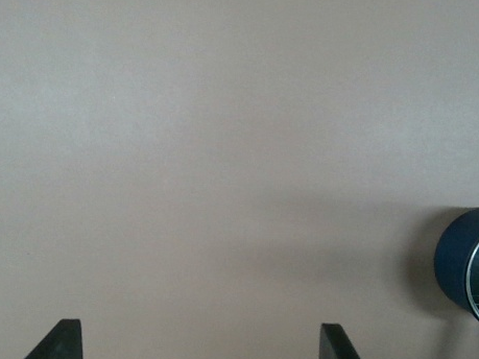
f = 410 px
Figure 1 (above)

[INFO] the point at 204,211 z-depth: 58 cm
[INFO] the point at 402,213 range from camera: 60 cm
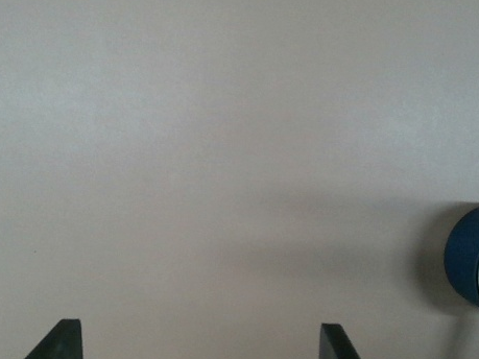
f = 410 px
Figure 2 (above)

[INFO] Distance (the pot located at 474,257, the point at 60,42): 62 cm
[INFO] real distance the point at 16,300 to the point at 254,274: 35 cm
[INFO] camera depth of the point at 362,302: 60 cm
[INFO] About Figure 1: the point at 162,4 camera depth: 56 cm
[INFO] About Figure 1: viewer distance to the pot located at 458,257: 55 cm
